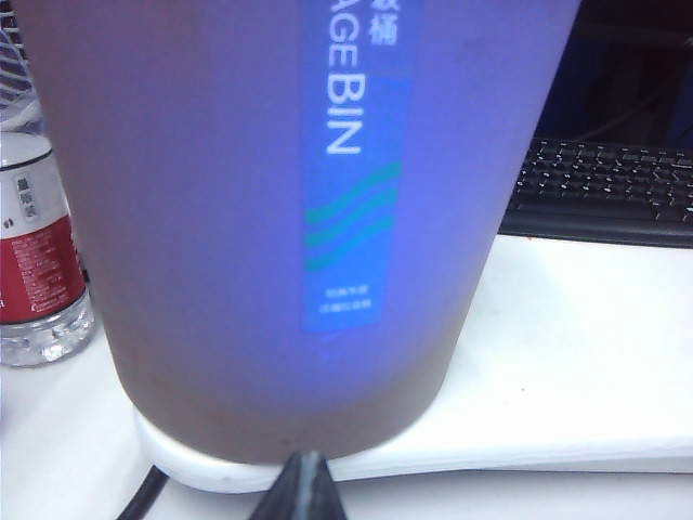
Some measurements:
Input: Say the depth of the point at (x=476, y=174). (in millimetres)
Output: 131 mm
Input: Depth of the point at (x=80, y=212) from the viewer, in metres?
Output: 0.136 m
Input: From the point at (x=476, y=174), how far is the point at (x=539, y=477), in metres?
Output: 0.180 m
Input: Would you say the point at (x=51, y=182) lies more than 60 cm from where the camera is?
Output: no
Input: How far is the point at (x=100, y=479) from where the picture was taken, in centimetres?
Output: 22.0 cm
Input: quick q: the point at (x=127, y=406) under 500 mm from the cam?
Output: yes
